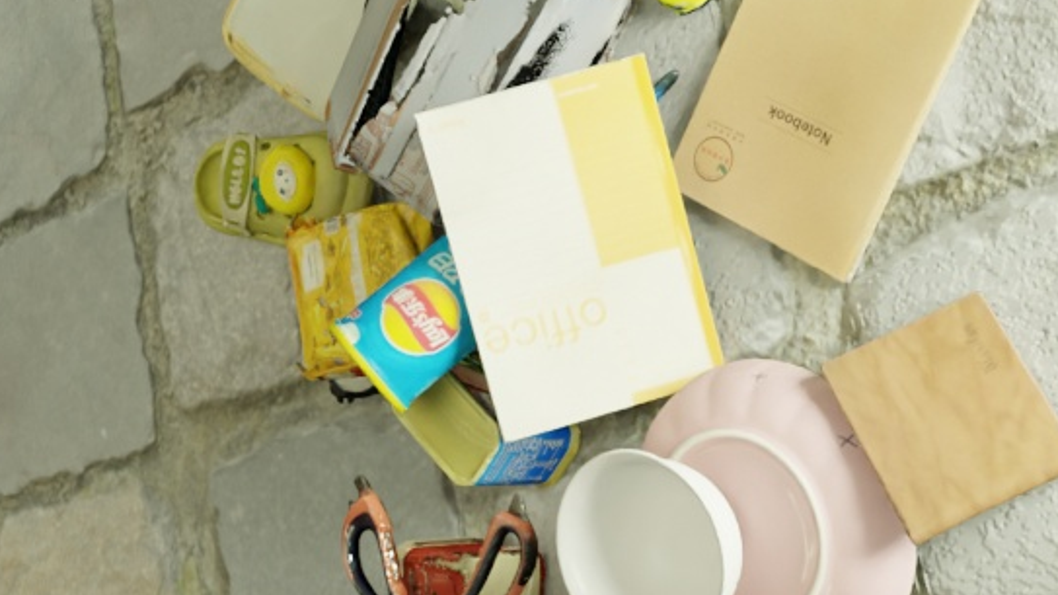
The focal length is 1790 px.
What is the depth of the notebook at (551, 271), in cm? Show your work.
Endpoints: (527, 83), (615, 413)
Real span ≈ 20.6 cm
Span in pixels = √((615 − 527)² + (413 − 83)²) = 342 px
Depth = focal length × real span / span in pixels = 1790 × 20.6 / 342 = 107.8 cm
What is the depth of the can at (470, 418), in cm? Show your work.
Endpoints: (419, 396), (554, 481)
Real span ≈ 10.5 cm
Span in pixels = √((554 − 419)² + (481 − 396)²) = 160 px
Depth = focal length × real span / span in pixels = 1790 × 10.5 / 160 = 117.5 cm
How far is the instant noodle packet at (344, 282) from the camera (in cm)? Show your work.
Endpoints: (361, 208), (361, 375)
Real span ≈ 11.5 cm
Span in pixels = 375 − 208 = 167 px
Depth = focal length × real span / span in pixels = 1790 × 11.5 / 167 = 123.3 cm
